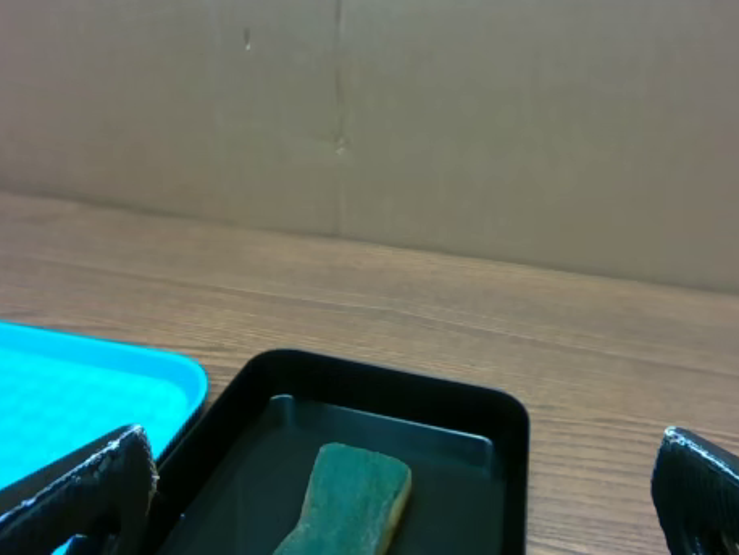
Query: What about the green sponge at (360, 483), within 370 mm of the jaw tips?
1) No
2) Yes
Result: 2
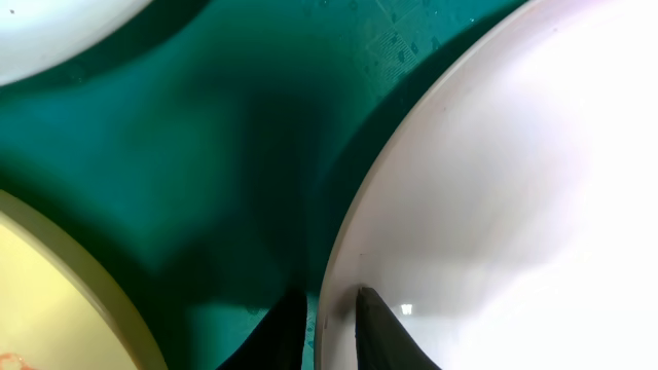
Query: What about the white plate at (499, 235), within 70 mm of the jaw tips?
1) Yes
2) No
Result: 1
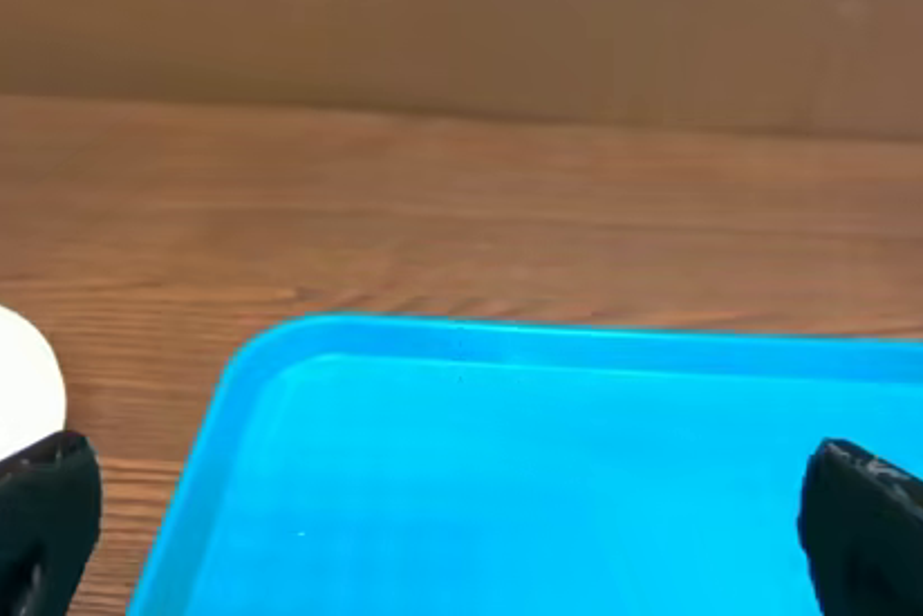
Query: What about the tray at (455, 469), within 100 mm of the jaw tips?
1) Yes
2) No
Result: 2
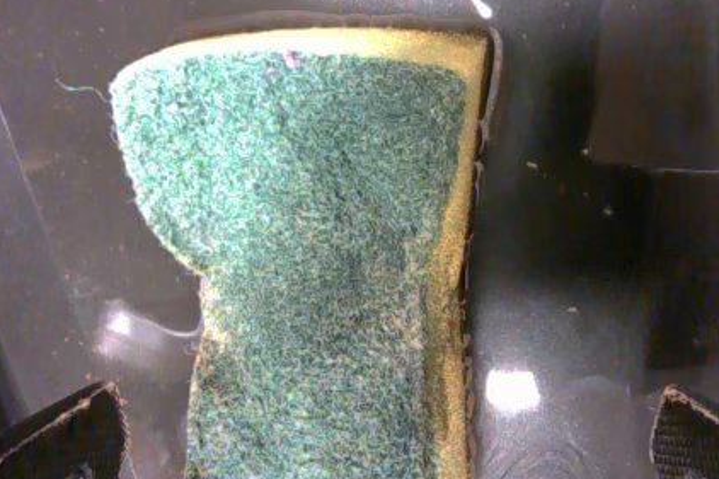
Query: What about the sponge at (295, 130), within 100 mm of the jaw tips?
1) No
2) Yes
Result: 2
